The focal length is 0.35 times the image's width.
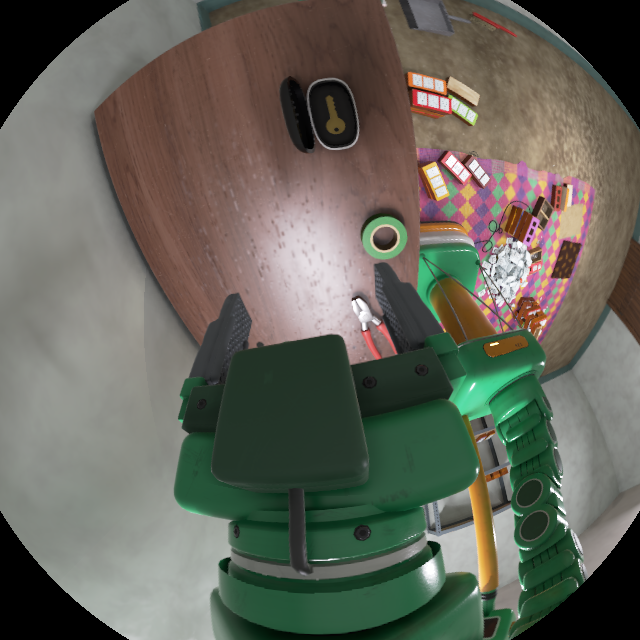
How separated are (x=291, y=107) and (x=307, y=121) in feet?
0.165

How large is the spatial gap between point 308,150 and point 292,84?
0.285ft

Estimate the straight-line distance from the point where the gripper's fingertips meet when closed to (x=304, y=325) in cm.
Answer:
25.0

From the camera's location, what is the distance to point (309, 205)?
26.5 cm

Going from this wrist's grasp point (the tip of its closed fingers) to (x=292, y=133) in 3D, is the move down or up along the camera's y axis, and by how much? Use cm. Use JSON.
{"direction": "up", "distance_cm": 15.8}

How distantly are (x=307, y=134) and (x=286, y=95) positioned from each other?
6.3cm

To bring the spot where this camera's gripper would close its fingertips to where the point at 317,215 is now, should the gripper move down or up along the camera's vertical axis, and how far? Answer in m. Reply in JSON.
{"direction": "up", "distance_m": 0.119}

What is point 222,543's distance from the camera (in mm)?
305

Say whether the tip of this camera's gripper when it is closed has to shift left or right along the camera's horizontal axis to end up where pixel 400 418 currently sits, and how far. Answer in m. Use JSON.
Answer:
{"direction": "right", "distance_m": 0.031}

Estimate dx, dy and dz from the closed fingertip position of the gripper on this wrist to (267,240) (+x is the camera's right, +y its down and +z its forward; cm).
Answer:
(-6.6, -9.3, 14.0)

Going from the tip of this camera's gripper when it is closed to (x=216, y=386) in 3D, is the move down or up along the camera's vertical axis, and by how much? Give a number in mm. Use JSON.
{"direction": "down", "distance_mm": 44}

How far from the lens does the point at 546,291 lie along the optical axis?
121.1 cm

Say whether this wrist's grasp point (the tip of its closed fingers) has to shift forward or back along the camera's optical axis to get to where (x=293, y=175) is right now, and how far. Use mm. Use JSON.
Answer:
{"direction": "forward", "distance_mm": 81}

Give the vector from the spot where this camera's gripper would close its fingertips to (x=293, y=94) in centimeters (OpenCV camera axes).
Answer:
(-2.0, -21.9, -0.7)

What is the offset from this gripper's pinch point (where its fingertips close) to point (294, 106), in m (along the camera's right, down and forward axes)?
(-0.018, -0.202, 0.000)

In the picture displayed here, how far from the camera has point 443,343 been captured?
0.082 m

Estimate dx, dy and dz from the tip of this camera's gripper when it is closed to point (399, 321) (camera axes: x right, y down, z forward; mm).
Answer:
(46, 19, -54)

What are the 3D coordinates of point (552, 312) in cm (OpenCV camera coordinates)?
(229.4, -7.4, 135.9)

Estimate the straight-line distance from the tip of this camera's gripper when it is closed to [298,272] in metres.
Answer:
0.185

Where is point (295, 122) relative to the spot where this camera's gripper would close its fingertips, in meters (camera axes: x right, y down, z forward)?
(-0.014, -0.164, -0.007)
